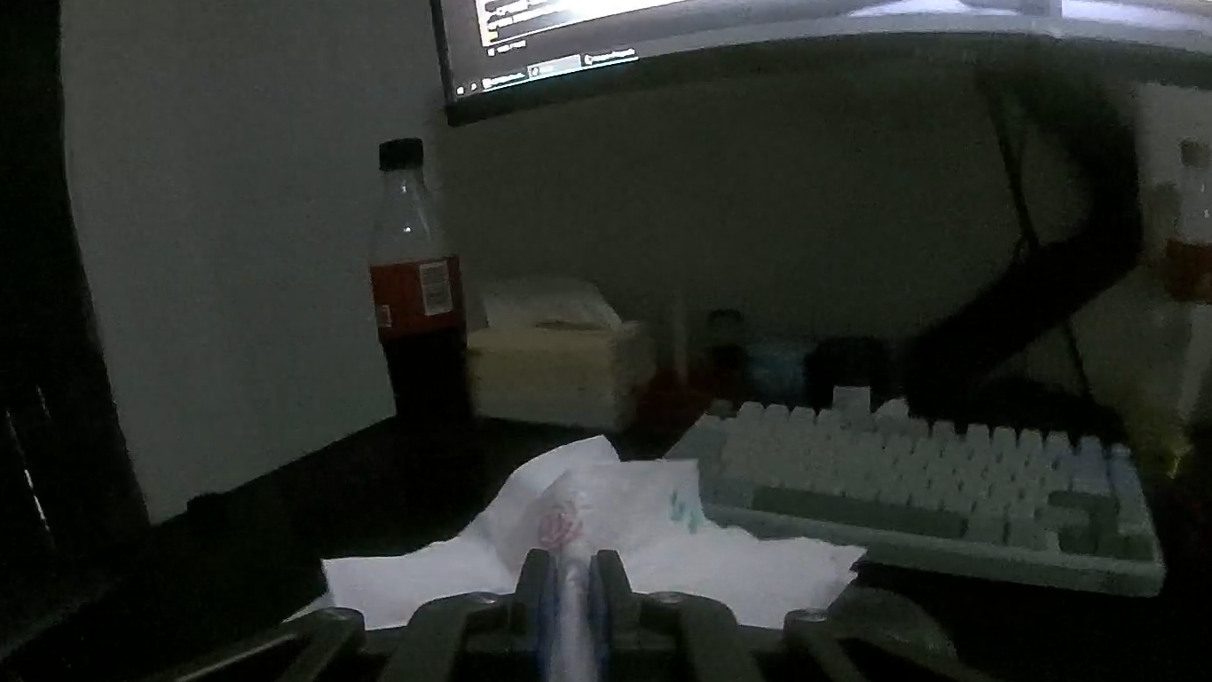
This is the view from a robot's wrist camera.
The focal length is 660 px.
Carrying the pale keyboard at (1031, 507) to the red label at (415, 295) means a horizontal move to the left in the frame.
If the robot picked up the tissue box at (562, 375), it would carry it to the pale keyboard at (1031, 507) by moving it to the right in the frame.
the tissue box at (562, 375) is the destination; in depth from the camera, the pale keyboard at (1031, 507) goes farther
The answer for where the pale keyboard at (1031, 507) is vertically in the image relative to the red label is down.
